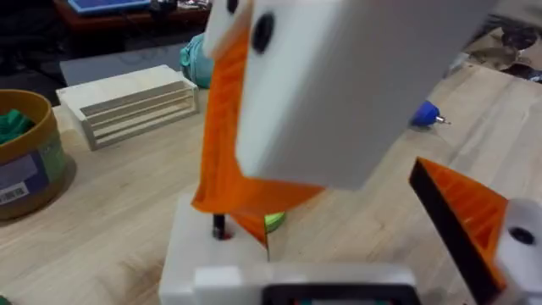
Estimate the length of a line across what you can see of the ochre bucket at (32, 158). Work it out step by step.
True span ≈ 14.2 cm
Opposite edges: (33, 93), (33, 211)
Apparent span = 211 - 93 = 118 px
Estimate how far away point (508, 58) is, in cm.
131.5
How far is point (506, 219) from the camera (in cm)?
9.8
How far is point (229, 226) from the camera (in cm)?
16.2
